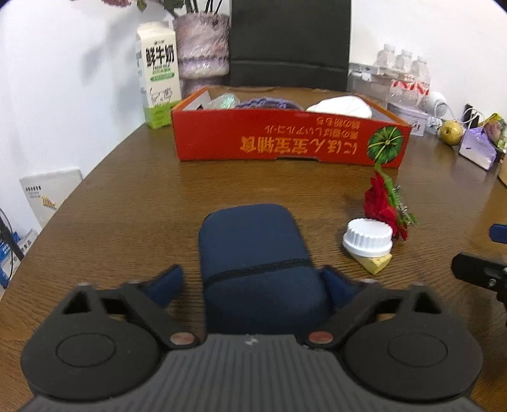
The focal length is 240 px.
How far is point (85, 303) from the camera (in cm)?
7.4
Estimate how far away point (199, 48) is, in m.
0.384
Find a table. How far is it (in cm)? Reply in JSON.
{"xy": [126, 206], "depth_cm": 23.1}
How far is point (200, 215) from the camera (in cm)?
22.0
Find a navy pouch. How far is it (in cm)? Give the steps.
Location: (253, 253)
Endpoints: (201, 276), (313, 265)
Size in the image = √((313 − 201)² + (276 − 265)²) = 113 px
True size ≈ 6.9 cm
Depth = focal length × true size ÷ size in the image = 240 × 6.9 ÷ 113 = 14.7 cm
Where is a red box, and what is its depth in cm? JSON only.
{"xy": [285, 142], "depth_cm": 28.9}
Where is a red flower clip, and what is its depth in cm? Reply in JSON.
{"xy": [384, 206], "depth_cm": 16.9}
